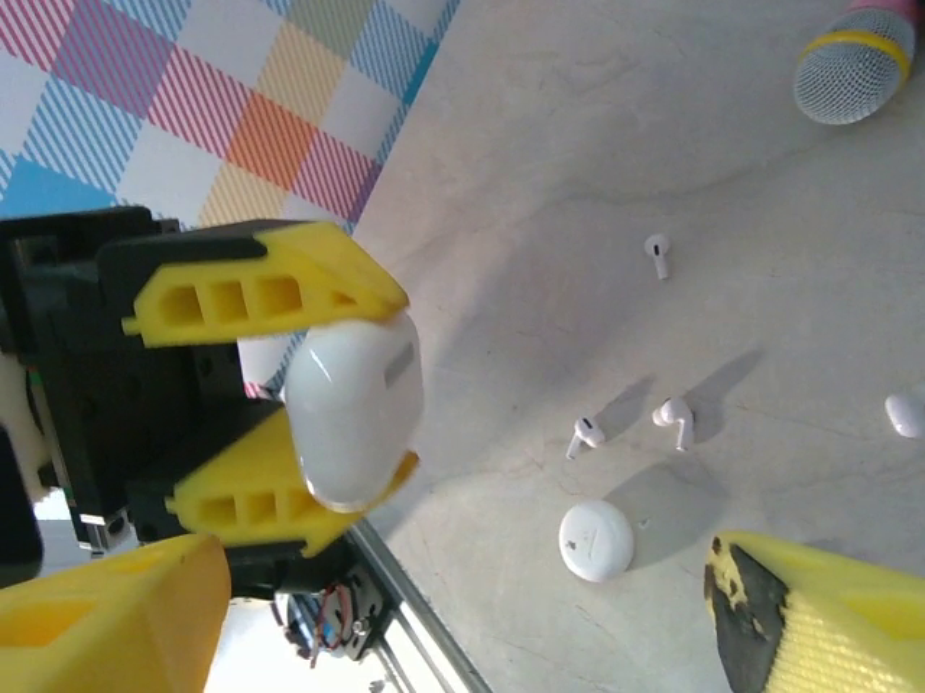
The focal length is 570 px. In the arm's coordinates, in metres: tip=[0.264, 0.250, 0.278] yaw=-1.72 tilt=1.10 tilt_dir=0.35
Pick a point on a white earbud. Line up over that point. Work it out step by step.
White earbud: pixel (672, 412)
Going straight down, the gripper lands at: (849, 591)
Error right in the picture ≈ -0.065 m
Error up in the picture ≈ 0.102 m
Picture right, in the arm's axes = (cos(yaw), sin(yaw)) = (cos(-1.72), sin(-1.72)) = (-0.149, -0.989)
Picture up, in the arm's axes = (-sin(yaw), cos(yaw)) = (0.989, -0.149)
Move = error right × picture right + error up × picture up = -0.065 × (-0.149, -0.989) + 0.102 × (0.989, -0.149) = (0.111, 0.049) m
Goal = tip + move = (0.264, 0.250) + (0.111, 0.049) = (0.375, 0.299) m
Distance to move = √(0.111² + 0.049²) = 0.121 m
Lined up to begin with (within 0.02 m)? 0.121 ≥ 0.02, so no
